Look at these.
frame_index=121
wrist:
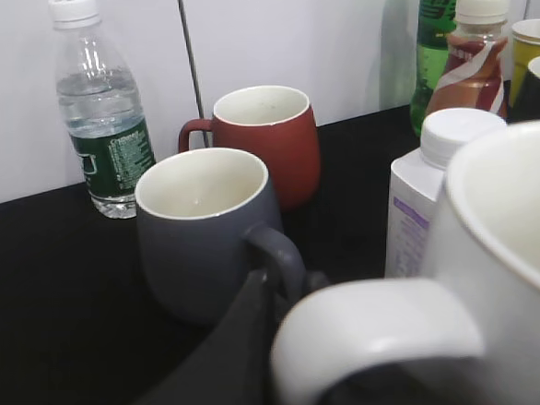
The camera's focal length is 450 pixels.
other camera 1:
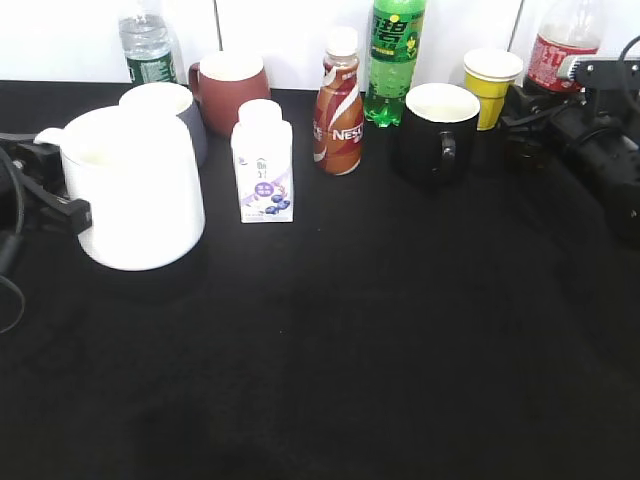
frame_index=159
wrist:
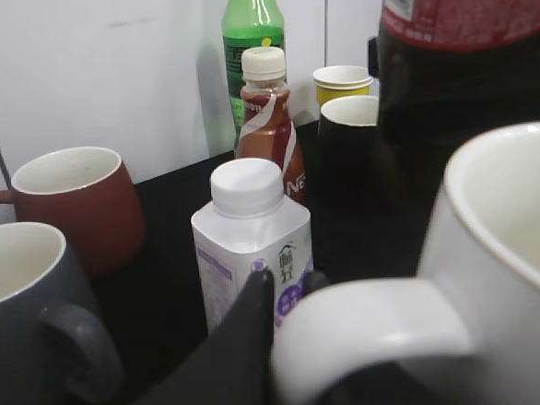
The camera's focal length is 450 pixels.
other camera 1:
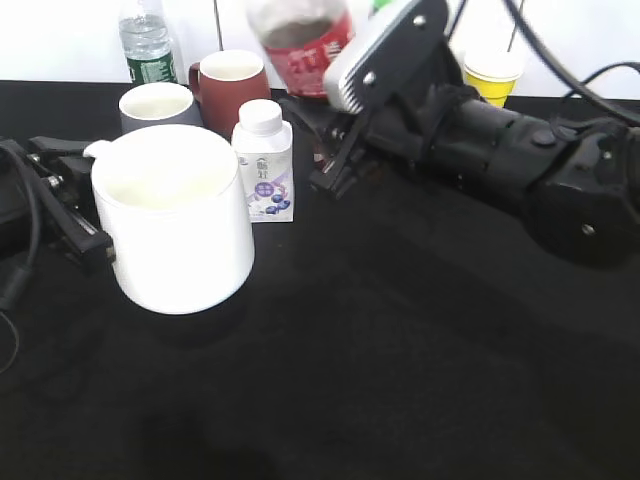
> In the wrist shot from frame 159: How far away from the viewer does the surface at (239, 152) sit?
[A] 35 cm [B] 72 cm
A
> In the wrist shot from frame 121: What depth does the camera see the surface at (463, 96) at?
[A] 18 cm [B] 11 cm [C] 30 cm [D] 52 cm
C
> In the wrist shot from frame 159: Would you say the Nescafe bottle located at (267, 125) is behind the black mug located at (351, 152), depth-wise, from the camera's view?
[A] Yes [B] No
B
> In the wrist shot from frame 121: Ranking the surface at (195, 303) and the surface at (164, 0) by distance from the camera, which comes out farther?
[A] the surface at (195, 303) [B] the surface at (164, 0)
B
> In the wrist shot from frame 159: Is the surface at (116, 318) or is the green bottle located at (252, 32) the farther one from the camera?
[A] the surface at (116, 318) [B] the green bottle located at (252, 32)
B
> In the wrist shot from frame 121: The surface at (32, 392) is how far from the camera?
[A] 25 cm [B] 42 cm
A
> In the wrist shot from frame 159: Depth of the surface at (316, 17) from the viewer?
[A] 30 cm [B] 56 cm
B
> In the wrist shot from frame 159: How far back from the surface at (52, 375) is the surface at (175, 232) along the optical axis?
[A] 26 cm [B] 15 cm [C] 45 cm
B
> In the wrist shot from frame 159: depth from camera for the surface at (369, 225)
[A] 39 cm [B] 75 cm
A
